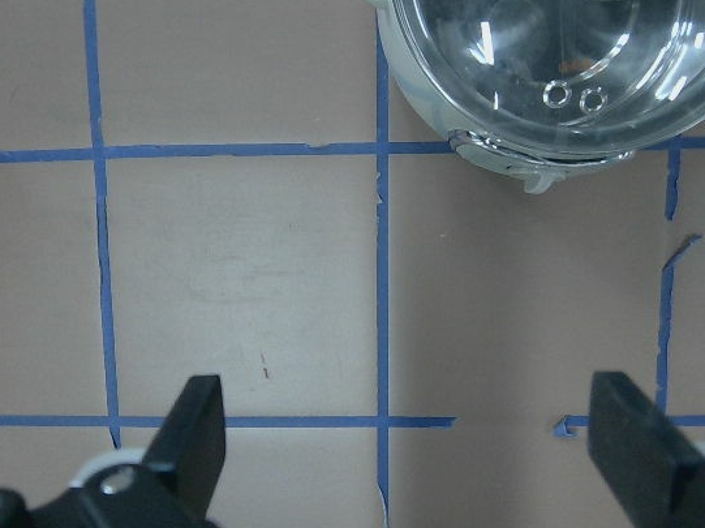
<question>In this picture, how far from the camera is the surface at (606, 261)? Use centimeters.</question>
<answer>51.0 centimeters.</answer>
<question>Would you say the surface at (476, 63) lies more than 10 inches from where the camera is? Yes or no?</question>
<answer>Yes.</answer>
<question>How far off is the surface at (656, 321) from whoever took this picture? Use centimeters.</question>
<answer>51.6 centimeters.</answer>
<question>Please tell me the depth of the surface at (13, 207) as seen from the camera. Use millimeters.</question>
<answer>525 millimeters.</answer>
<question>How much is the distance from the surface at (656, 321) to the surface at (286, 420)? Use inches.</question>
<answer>13.0 inches.</answer>
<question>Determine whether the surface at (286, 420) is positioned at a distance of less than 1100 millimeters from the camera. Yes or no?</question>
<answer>Yes.</answer>
